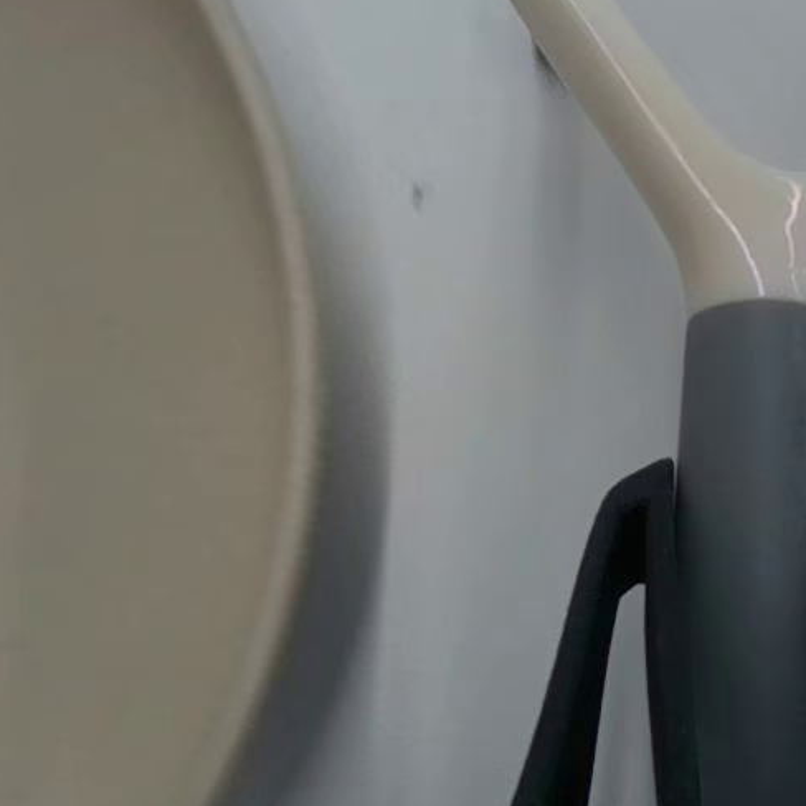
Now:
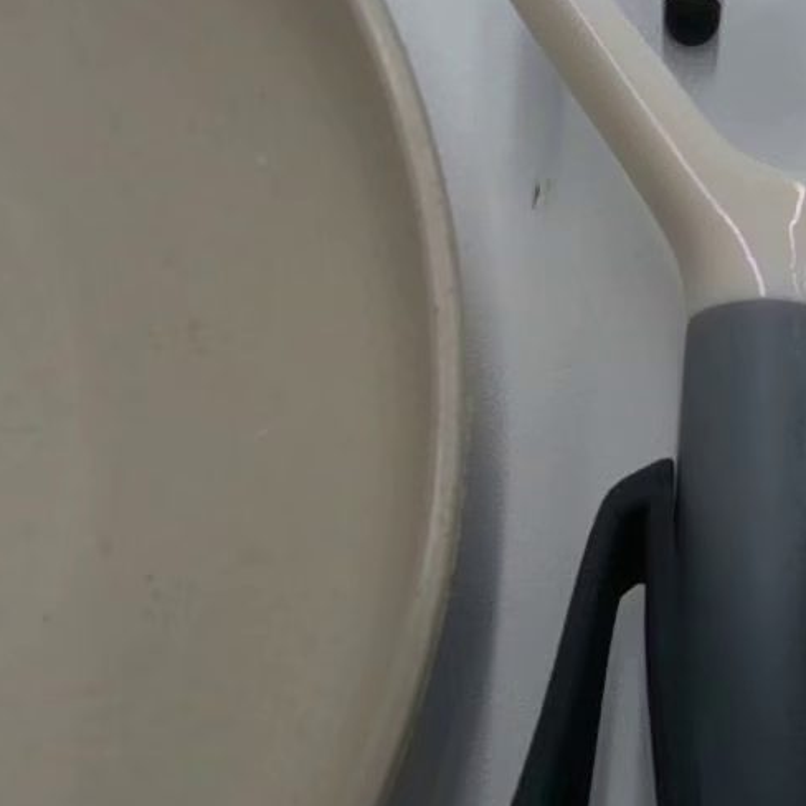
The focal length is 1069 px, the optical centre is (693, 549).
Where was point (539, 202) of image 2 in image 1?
[419, 202]
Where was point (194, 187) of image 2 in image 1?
[88, 184]
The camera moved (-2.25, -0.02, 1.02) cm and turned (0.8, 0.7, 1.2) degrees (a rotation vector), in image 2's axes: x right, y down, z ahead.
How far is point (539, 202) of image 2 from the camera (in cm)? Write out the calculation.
In image 1: (419, 202)
Lens distortion: small
Corrected for the turn = (419, 202) rotated by (-0.8, -0.7, -1.2) degrees = (399, 223)
Parallax in x = 399 − 539 = -140 px
Pixels from centre = 399 − 693 = -294 px
Depth = (focal length × move right − pixels from centre × move ahead) / parallax = (1069 × (-2.25) − (-294) × 1.02) / (-140) = (-2405.25 − (-299.88)) / (-140) = -2105.37 / (-140) = 15.0 cm
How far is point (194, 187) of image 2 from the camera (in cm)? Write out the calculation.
In image 1: (88, 184)
Lens distortion: small
Corrected for the turn = (88, 184) rotated by (-0.8, -0.7, -1.2) degrees = (66, 211)
Parallax in x = 66 − 194 = -128 px
Pixels from centre = 66 − 693 = -627 px
Depth = (focal length × move right − pixels from centre × move ahead) / parallax = (1069 × (-2.25) − (-627) × 1.02) / (-128) = (-2405.25 − (-639.54)) / (-128) = -1765.71 / (-128) = 13.8 cm
